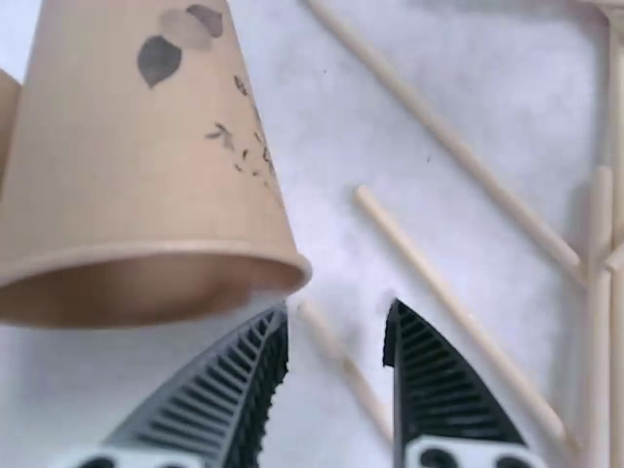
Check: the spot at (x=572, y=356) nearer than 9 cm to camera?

Nope.

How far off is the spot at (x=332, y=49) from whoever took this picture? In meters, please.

0.159 m.

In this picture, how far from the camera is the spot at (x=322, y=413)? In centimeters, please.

13.8 cm.

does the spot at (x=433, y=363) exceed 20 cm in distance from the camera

Nope.

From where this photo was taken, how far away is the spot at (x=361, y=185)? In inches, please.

5.8 in.

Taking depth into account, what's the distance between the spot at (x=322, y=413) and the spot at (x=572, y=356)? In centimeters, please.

7.9 cm.

